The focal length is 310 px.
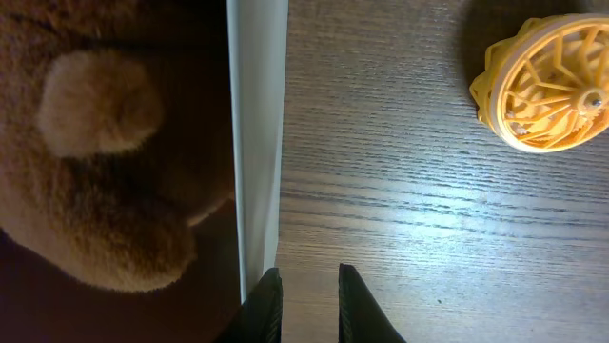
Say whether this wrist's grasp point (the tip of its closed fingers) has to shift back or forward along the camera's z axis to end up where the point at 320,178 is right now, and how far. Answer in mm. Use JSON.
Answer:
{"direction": "forward", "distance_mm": 72}

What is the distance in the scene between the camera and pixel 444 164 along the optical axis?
160mm

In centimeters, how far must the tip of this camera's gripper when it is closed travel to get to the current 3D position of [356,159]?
8.2

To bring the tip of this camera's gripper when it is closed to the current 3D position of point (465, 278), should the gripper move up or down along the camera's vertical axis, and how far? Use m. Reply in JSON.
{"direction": "down", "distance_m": 0.036}

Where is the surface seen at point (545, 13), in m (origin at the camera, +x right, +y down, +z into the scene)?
(0.100, -0.064, 0.125)

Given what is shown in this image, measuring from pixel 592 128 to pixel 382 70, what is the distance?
0.085 metres

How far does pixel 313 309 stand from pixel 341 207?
0.091m

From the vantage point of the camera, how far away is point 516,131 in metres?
0.124

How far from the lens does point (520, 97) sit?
4.61 inches

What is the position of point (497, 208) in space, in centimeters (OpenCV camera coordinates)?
(11.0, 2.1, 17.2)

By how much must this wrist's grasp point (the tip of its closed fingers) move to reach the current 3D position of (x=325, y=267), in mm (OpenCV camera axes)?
(16, 28, 104)

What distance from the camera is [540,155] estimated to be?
15.5 cm

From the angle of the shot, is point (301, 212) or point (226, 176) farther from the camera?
point (301, 212)

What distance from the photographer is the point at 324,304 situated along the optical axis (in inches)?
8.55

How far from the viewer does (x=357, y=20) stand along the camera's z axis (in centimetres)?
12.8

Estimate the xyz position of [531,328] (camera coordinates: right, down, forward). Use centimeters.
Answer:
(16.7, 11.5, 22.3)

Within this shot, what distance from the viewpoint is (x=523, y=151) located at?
0.155 m

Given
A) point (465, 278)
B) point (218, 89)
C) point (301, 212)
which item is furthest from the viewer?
point (465, 278)

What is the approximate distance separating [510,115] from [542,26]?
3.3 cm

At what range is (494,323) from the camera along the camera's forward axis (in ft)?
0.726

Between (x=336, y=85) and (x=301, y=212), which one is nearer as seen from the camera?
(x=336, y=85)

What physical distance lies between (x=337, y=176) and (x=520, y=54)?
93 millimetres

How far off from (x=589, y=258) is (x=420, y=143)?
139 mm

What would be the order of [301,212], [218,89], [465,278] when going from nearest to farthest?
[218,89], [301,212], [465,278]

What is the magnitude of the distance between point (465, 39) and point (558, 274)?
168mm

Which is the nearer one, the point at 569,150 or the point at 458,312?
the point at 569,150

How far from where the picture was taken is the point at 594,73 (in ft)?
0.350
